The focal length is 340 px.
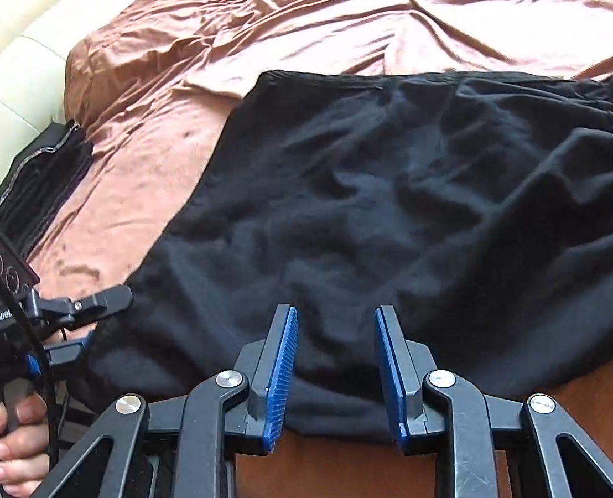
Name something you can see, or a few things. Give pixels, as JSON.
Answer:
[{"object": "black pants", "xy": [422, 198]}]

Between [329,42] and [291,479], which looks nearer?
[291,479]

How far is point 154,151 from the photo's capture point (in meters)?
0.460

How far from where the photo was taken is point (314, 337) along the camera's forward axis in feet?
0.621

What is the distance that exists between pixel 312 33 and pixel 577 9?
14.91 inches

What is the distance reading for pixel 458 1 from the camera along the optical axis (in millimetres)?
344

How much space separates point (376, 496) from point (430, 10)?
49.6cm

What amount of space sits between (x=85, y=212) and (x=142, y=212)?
17.0 cm

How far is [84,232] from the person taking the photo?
44.9 cm

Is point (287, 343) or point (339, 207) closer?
point (287, 343)

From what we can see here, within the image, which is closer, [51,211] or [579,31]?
[579,31]

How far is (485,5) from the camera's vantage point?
1.038 ft

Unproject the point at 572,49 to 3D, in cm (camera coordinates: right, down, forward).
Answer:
(25.4, -19.2, 22.1)

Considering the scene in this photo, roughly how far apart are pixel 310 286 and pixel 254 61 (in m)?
0.414

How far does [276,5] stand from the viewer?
55.3cm

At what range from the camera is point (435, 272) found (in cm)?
16.7

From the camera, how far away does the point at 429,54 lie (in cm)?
31.7

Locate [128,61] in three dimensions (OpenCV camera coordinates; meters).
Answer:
(-0.415, -0.414, 0.630)
